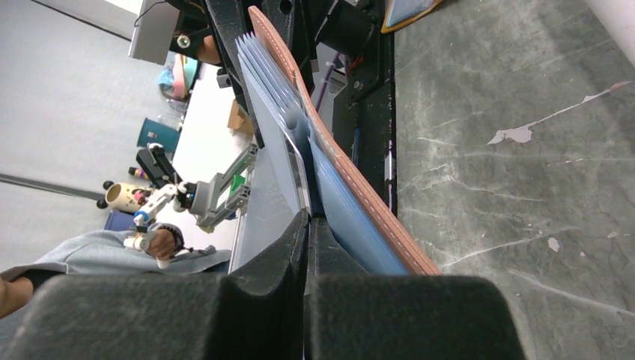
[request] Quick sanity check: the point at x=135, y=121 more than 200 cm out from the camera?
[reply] Yes.
